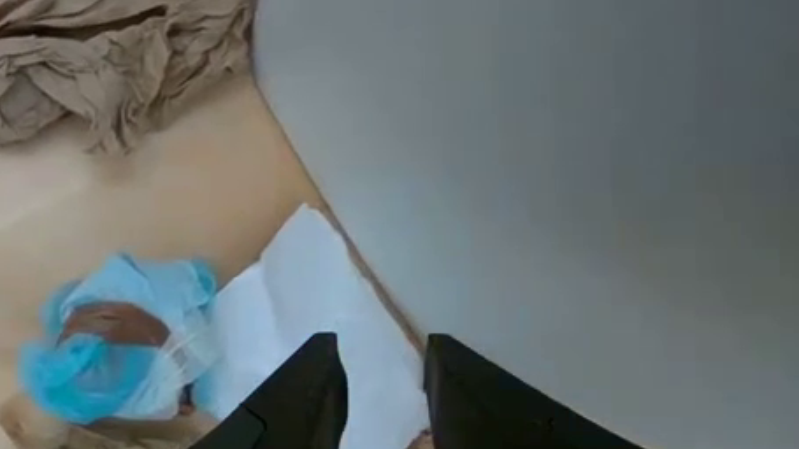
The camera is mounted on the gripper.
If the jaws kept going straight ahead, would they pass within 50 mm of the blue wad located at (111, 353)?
No
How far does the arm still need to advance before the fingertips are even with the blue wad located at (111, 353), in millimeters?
27 mm
